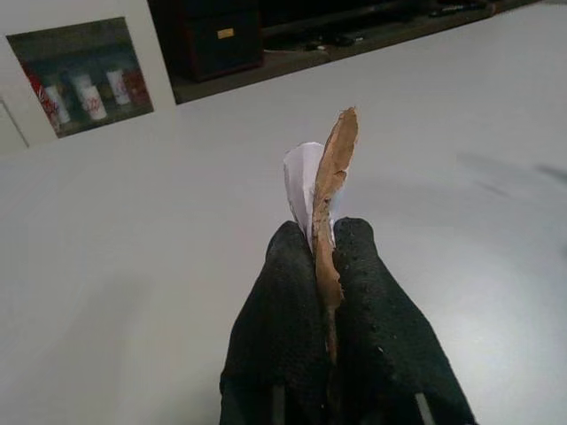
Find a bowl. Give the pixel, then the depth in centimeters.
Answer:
not in this picture
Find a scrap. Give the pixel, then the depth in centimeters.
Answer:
x=326, y=191, 8.8 centimeters
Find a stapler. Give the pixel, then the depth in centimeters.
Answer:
not in view
